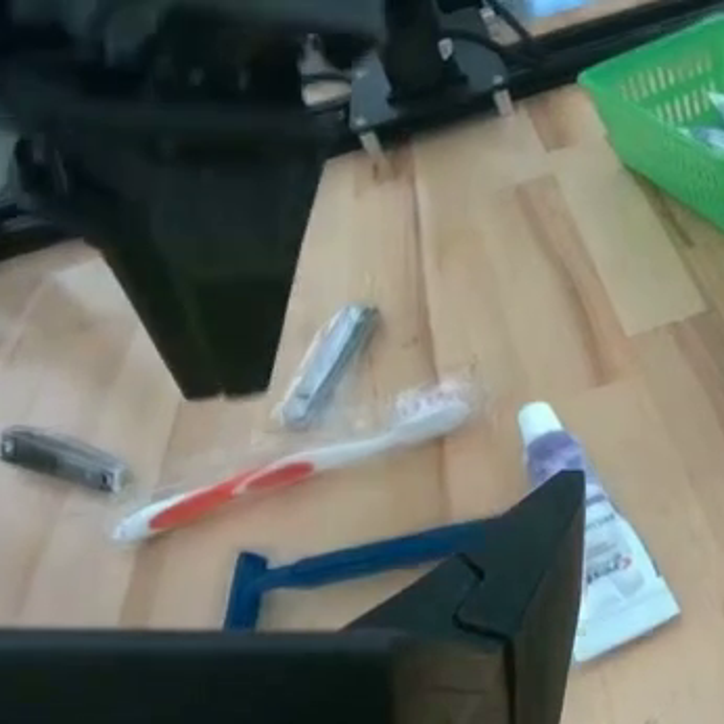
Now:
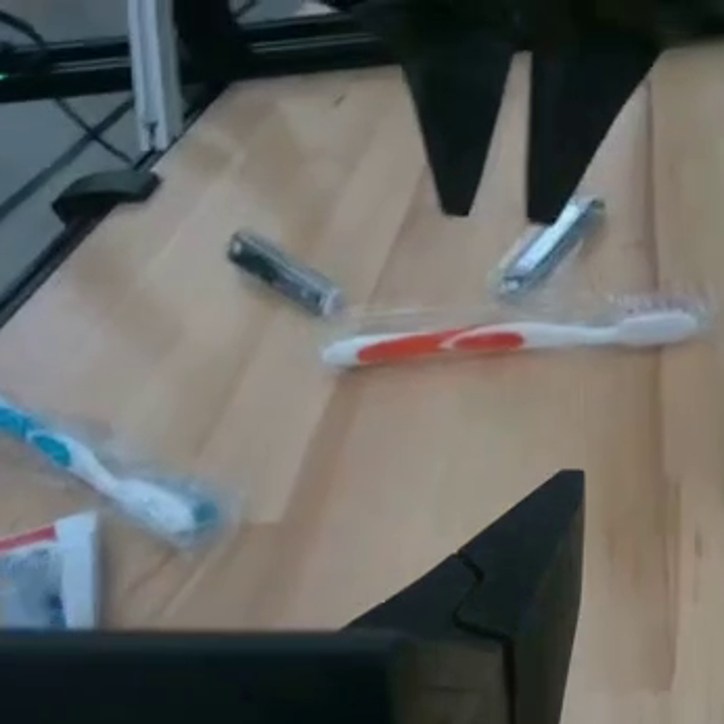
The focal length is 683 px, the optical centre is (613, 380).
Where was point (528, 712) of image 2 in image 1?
on the gripper
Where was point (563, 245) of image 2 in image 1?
[344, 360]
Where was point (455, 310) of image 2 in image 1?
[246, 451]
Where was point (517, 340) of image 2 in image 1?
[306, 467]
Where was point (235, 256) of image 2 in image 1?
[8, 456]
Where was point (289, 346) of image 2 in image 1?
[81, 532]
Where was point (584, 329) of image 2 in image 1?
[367, 439]
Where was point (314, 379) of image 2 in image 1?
[112, 559]
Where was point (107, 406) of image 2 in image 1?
out of view
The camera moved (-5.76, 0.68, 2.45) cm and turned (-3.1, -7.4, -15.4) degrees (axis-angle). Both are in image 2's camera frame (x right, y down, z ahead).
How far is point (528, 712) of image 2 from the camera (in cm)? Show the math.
Match in image 1: it moves with the camera, so can't triangulate
Depth ≈ 6.8 cm
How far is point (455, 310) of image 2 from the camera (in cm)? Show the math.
Match in image 1: (246, 451)
Lens distortion: small
With the camera's turn undone = (246, 451) rotated by (3.1, 7.4, 15.4) degrees = (352, 329)
Shift in x = 352 − 455 = -103 px
Pixels from centre = 352 − 613 = -261 px
Depth = (focal length × move right − pixels from centre × move ahead) ÷ shift = (683 × (-5.76) − (-261) × 2.45) ÷ (-103) = (-3934.08 − (-639.45)) ÷ (-103) = -3294.63 ÷ (-103) = 32.0 cm
